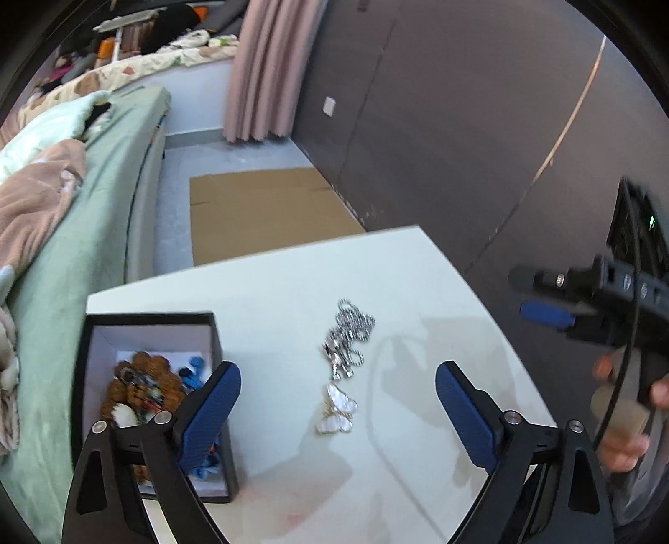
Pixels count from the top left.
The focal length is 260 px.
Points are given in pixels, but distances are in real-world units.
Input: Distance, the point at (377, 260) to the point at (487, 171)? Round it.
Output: ~50 cm.
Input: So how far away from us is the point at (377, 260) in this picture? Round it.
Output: ~30 cm.
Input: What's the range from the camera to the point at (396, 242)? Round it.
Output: ~33 cm.
